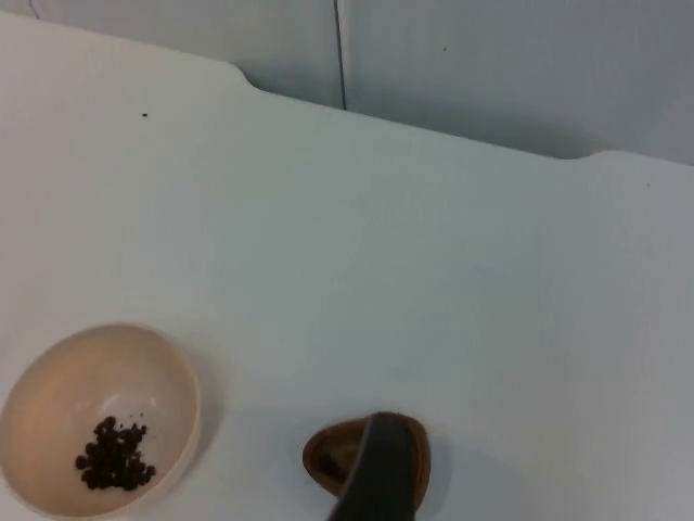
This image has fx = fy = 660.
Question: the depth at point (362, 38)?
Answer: The depth of point (362, 38) is 64.6 centimeters.

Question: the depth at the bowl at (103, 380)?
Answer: The depth of the bowl at (103, 380) is 53.5 centimeters.

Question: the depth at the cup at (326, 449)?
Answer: The depth of the cup at (326, 449) is 50.6 centimeters.

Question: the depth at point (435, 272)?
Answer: The depth of point (435, 272) is 59.5 centimeters.

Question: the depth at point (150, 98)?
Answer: The depth of point (150, 98) is 73.0 centimeters.

